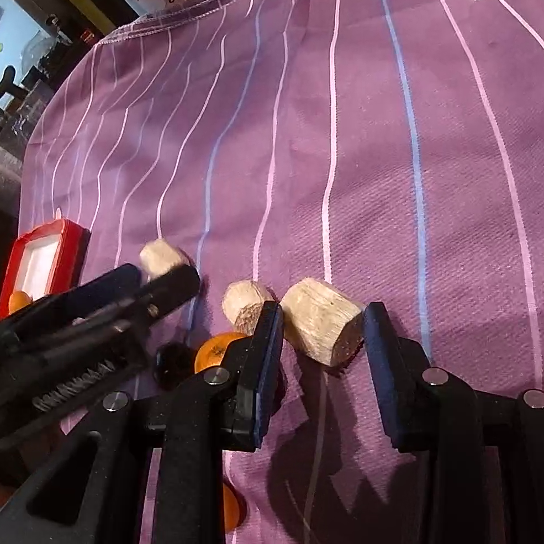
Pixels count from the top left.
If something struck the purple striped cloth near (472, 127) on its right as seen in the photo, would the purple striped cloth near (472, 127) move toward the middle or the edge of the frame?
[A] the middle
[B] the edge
A
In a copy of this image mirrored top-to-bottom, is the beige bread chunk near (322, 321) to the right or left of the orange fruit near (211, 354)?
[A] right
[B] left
A
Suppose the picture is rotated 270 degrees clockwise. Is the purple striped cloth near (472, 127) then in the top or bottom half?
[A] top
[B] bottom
A
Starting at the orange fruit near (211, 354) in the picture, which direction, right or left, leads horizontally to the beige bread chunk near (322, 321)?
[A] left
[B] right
B
